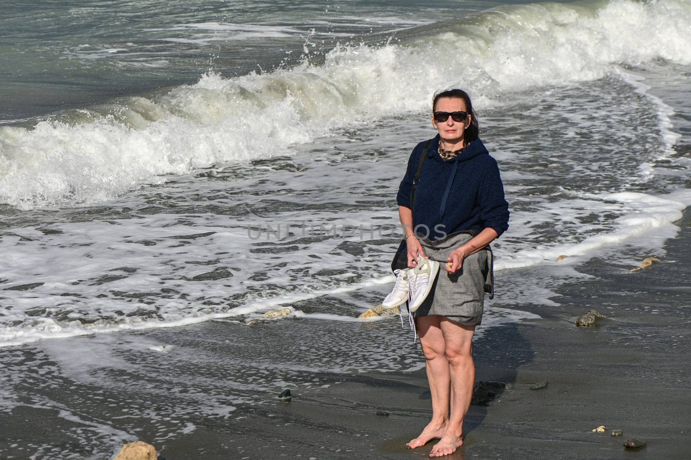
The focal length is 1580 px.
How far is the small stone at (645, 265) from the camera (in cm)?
1319.5
